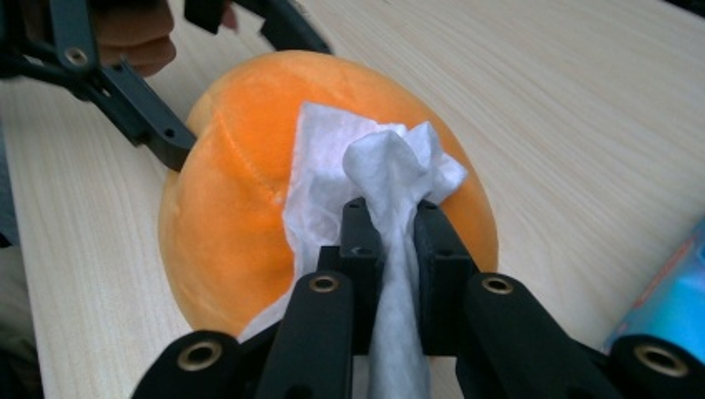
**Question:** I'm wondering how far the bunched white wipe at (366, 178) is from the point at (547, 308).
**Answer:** about 15.1 cm

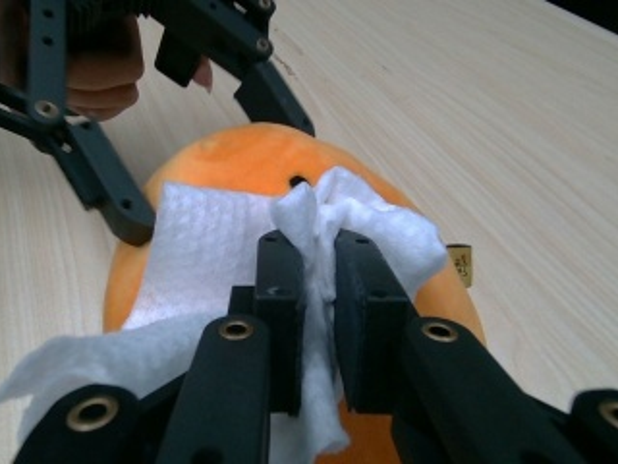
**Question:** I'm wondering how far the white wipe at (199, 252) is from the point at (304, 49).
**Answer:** about 34.3 cm

